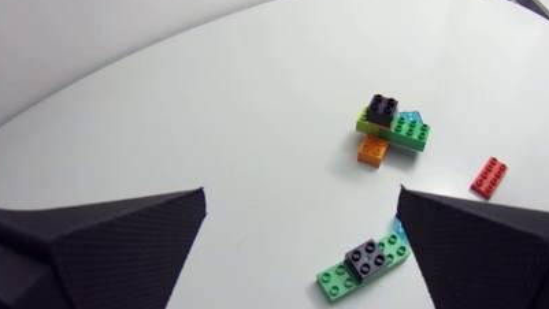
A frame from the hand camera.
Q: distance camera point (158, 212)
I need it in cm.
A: About 7.9 cm from the camera.
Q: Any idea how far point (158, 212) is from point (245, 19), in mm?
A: It comes to 714 mm.
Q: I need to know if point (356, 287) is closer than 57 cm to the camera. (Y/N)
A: Y
